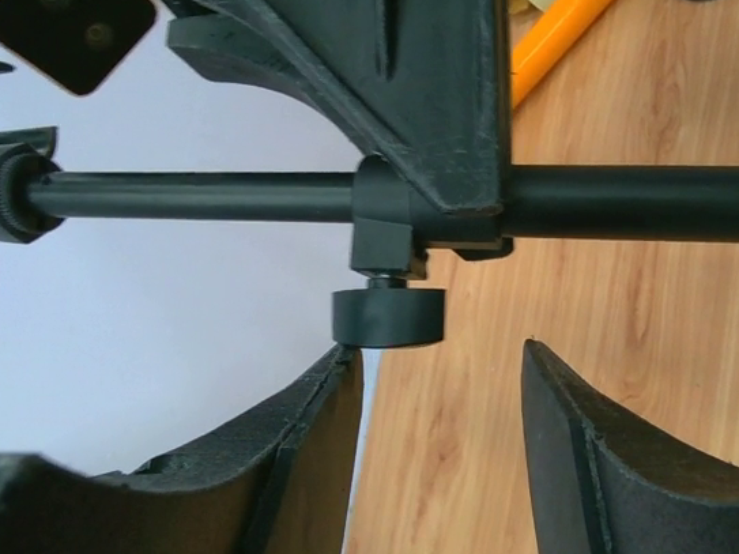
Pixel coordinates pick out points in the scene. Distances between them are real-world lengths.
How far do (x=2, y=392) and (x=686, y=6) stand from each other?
2.055 ft

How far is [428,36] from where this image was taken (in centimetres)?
12.3

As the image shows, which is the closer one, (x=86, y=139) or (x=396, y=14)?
(x=396, y=14)

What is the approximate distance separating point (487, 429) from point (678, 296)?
0.199 metres

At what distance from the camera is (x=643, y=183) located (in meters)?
0.110

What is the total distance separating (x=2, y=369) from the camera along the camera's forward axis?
1.815ft

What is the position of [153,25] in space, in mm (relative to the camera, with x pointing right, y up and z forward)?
(-72, 85, 210)

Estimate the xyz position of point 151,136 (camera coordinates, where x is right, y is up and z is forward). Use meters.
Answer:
(-0.204, 0.133, 0.590)

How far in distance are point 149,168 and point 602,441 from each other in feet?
1.897

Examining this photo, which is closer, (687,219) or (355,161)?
(687,219)

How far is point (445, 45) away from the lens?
4.79 inches

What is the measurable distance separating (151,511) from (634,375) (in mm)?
356

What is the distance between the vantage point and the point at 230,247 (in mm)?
624

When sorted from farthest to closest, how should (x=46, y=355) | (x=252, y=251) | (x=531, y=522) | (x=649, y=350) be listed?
(x=252, y=251) → (x=46, y=355) → (x=531, y=522) → (x=649, y=350)

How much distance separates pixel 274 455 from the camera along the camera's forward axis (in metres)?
0.079

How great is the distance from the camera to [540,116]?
482 millimetres

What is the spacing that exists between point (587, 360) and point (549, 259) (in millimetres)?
90

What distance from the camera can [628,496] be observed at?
6.1 centimetres

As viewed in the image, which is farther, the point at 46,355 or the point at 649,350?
the point at 46,355

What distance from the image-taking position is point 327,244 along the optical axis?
665 millimetres

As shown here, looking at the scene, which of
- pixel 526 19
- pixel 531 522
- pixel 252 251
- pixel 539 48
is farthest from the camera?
pixel 252 251

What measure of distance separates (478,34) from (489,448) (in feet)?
1.312

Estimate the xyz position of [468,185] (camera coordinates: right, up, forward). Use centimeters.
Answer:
(2.0, 1.8, 11.5)
